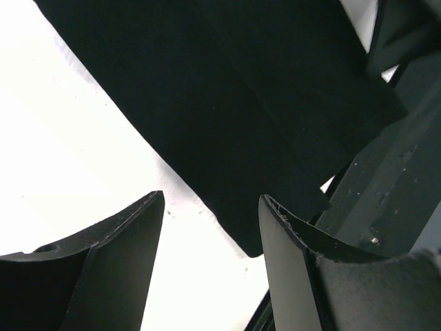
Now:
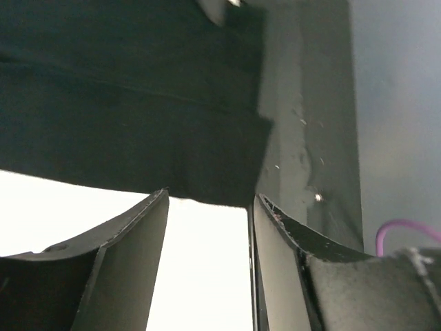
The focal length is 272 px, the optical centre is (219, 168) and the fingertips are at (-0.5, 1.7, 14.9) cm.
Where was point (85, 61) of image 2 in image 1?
out of view
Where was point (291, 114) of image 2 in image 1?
[398, 157]
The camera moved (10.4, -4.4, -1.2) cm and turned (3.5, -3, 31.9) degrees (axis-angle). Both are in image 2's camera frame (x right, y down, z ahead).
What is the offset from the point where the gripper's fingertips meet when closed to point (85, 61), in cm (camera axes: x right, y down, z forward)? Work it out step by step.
Match in image 1: out of view, so can't triangulate
Depth ≈ 28.0 cm
Right of the camera ≈ -14.0 cm
Down from the camera ≈ -11.1 cm
Offset = (right, down, depth) − fingertips = (-14.0, -11.1, 28.0) − (-0.5, 1.7, 14.9) = (-13.5, -12.8, 13.1) cm
Between the fingers? no
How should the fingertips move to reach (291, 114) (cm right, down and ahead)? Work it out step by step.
Match in image 1: (398, 157)
Lens distortion: small
With the camera's turn undone = (398, 157) rotated by (-3.5, 3, -31.9) degrees = (387, 74)
Parallax in x = 387 − 291 = 96 px
Pixels from centre = 387 − 219 = 168 px
Depth = (focal length × move right − pixels from centre × move ahead) / parallax = (272 × 10.4 − 168 × (-1.2)) / 96 = (2828.8 − (-201.6)) / 96 = 3030.4 / 96 = 31.6 cm
Right of the camera = (x − centre x) × depth / focal length = (291 − 219) × 31.6 / 272 = 8.4 cm
Down from the camera = (y − centre y) × depth / focal length = (114 − 168) × 31.6 / 272 = -6.3 cm
Offset = (right, down, depth) − fingertips = (8.4, -6.3, 31.6) − (-0.5, 1.7, 14.9) = (8.9, -8.0, 16.7) cm
Between the fingers? no
